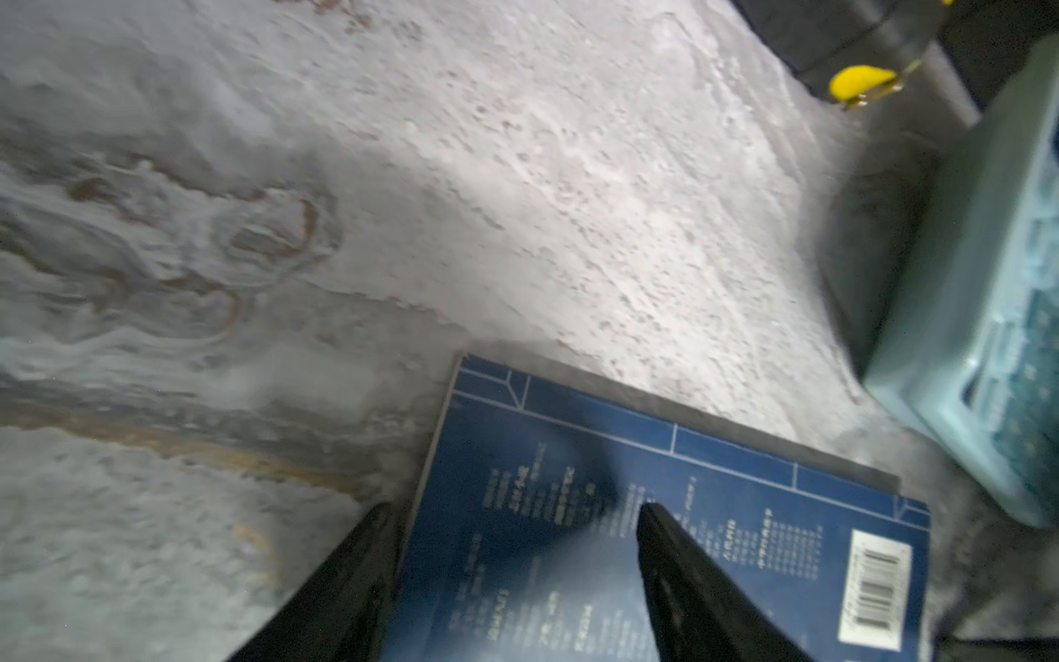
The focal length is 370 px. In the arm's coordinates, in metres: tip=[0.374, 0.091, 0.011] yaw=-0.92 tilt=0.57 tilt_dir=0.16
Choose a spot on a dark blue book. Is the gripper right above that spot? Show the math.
Dark blue book: at (572, 437)
Spot straight below the gripper: (525, 530)
Offset right in the image ≈ 0.013 m
Offset up in the image ≈ 0.022 m
Image right, in the arm's axes = (cos(yaw), sin(yaw)) = (cos(-0.92), sin(-0.92)) = (0.606, -0.796)
Image up, in the arm's axes = (-sin(yaw), cos(yaw)) = (0.796, 0.606)
Move = offset right × image right + offset up × image up = 0.013 × (0.606, -0.796) + 0.022 × (0.796, 0.606) = (0.025, 0.003) m
New position = tip + move = (0.374, 0.091) + (0.025, 0.003) = (0.399, 0.094) m
Length of the move = √(0.025² + 0.003²) = 0.025 m
Lined up (within 0.02 m)? 0.025 ≥ 0.02, so no
